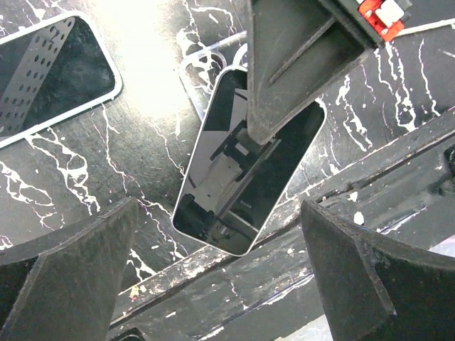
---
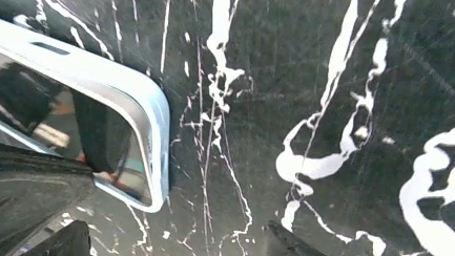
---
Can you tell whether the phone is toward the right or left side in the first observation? Left.
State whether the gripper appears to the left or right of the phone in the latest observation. Right.
